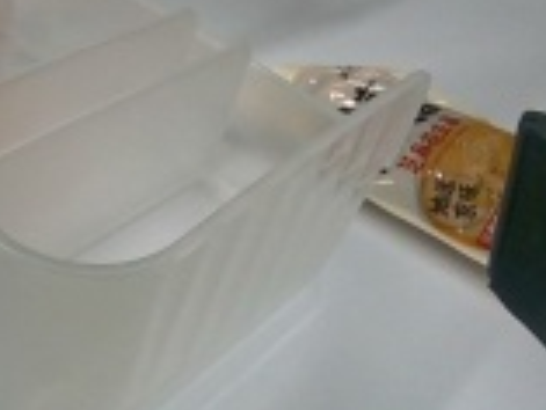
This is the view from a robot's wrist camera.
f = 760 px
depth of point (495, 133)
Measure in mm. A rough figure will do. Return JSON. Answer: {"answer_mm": 327}
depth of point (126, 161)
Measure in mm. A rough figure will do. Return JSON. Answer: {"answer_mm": 228}
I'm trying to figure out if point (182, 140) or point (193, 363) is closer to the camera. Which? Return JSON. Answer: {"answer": "point (193, 363)"}
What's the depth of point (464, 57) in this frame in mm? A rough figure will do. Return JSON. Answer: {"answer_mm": 412}
